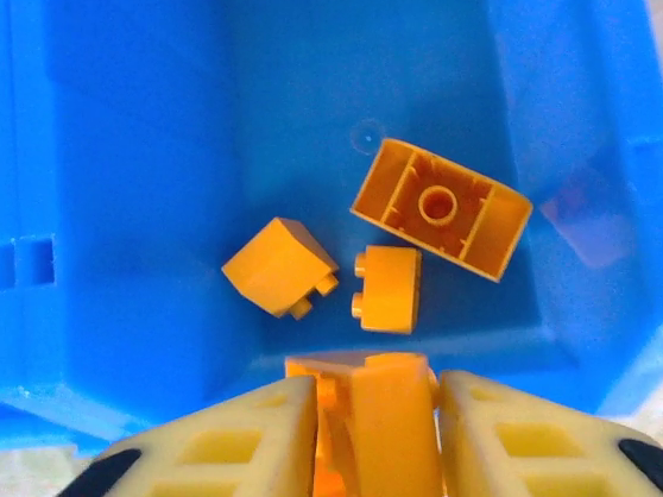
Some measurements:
> The orange block located at 283,265 on the left side of the tool? Write 1 for yes and 0 for no.
1
> fingertips to the orange block located at 283,265, forward component along the approach axis only?
9.1 centimetres.
